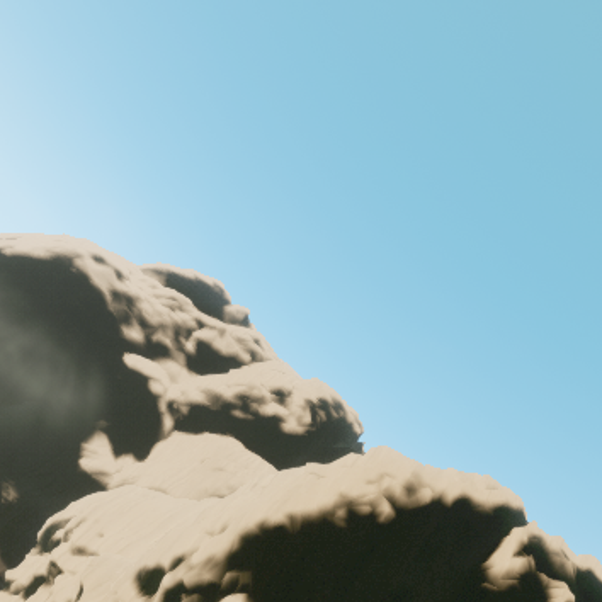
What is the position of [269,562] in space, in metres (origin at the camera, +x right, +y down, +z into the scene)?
(-1.46, 12.50, 26.23)

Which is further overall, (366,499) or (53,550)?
(53,550)

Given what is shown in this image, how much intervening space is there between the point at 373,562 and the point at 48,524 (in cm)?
3523

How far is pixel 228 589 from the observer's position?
87.0 ft

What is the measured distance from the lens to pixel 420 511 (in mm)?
27710

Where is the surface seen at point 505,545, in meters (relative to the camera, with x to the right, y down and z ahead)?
(10.20, 12.13, 26.99)

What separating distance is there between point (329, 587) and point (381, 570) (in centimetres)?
290

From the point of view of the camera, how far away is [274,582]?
25865 millimetres

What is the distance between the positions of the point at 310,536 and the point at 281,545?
1.51 metres

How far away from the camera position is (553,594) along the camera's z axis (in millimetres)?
26086

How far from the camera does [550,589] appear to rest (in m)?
26.4

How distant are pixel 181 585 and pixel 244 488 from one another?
26.7 m

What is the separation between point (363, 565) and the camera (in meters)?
26.9

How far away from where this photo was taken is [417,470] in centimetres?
2904

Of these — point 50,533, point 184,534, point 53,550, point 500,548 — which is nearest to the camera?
point 500,548

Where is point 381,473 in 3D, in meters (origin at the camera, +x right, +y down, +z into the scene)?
(4.34, 9.22, 29.01)

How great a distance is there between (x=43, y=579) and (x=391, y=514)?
30.5 metres

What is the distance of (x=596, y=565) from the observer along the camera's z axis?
99.2ft

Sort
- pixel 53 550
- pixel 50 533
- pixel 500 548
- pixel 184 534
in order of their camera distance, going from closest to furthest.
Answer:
pixel 500 548, pixel 184 534, pixel 53 550, pixel 50 533

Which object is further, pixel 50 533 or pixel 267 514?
pixel 50 533

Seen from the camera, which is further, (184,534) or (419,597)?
(184,534)

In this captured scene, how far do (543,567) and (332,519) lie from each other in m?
11.0

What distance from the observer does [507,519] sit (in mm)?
29346
